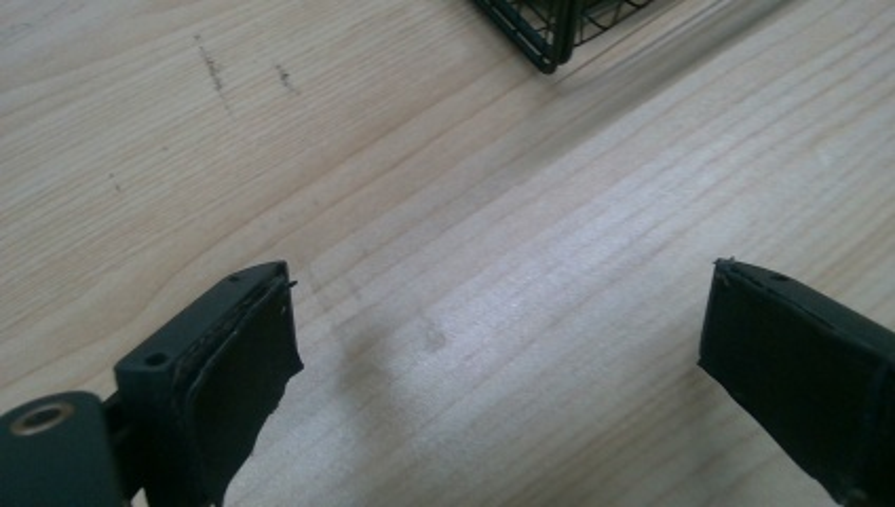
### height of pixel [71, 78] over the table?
About 0 millimetres

